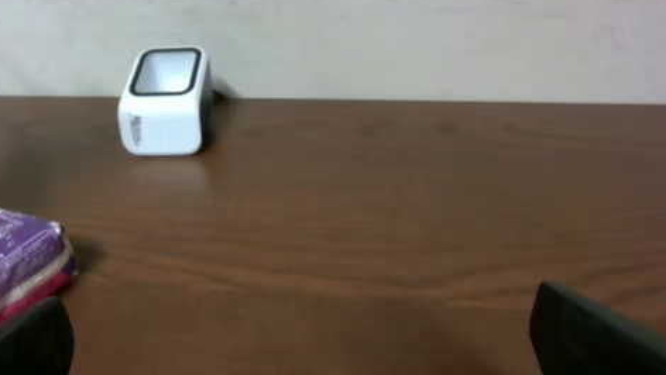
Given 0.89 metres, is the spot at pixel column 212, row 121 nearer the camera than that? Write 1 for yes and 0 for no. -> 1
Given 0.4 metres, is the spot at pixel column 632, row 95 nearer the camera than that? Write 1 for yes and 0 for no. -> 0
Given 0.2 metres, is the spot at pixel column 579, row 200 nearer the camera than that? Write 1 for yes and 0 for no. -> 0
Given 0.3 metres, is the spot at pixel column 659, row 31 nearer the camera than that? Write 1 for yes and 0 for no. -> 0
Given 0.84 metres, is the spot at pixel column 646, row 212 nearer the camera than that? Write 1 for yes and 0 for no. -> 1
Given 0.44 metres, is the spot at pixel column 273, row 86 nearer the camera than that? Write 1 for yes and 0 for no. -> 0
